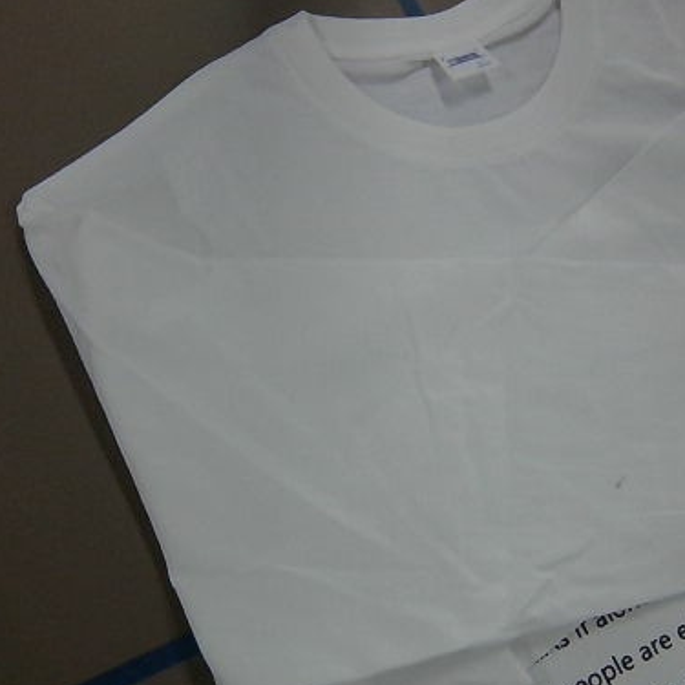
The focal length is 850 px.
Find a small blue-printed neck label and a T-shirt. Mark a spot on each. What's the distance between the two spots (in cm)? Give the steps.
Small blue-printed neck label: pixel (463, 64), depth ~ 42.0 cm
T-shirt: pixel (547, 338), depth ~ 38.9 cm
Difference in the image plane ~ 14.3 cm
Depth difference = 42.0 - 38.9 = 3.1 cm
Straight-line distance = sqrt(difference in the image plane**2 + depth difference**2) = sqrt(14.3**2 + 3.1**2) = 14.6 cm
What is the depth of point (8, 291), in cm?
36.9
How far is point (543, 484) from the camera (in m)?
0.37
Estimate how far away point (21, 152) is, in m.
0.39
